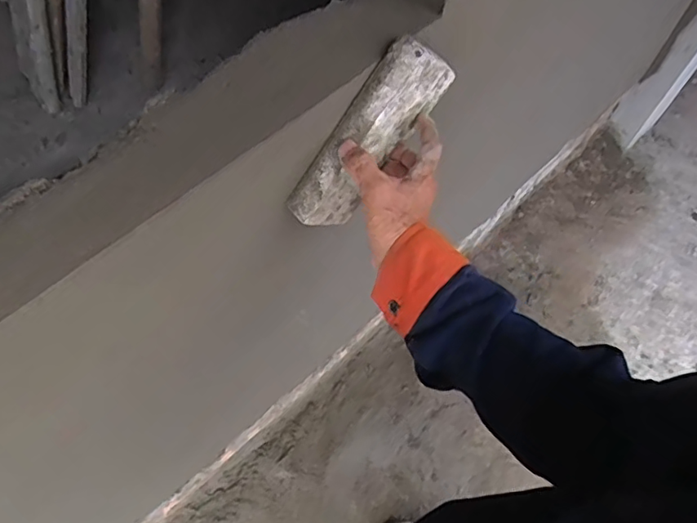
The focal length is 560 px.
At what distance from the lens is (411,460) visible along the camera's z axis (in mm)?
1310

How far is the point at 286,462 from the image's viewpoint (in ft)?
4.303

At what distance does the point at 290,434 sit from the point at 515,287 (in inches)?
27.87

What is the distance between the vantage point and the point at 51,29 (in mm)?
1553

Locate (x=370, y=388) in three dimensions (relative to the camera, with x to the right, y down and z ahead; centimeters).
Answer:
(5.7, 32.2, 140.8)

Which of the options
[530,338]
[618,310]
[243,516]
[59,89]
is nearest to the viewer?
[530,338]

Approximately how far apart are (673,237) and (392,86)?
1.442m

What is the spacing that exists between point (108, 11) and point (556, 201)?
1.667m

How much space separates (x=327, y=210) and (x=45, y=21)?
54.98 inches

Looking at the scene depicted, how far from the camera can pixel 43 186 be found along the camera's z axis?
44.2 centimetres

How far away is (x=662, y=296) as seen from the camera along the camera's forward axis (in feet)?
5.014

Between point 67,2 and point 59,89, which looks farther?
point 59,89

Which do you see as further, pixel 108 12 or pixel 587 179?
pixel 108 12

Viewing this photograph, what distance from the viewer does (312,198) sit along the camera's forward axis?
53.7 cm

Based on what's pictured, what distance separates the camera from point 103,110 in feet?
5.944

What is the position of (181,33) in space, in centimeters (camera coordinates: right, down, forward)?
(-59.0, -80.7, 196.4)

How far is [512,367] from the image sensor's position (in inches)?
17.17

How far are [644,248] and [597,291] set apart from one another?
216 millimetres

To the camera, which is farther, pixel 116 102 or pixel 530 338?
pixel 116 102

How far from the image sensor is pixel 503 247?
61.29 inches

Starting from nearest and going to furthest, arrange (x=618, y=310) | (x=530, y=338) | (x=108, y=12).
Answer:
(x=530, y=338)
(x=618, y=310)
(x=108, y=12)

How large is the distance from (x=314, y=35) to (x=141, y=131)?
0.182 meters

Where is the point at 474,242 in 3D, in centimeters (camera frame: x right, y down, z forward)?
(33.5, -5.1, 147.5)
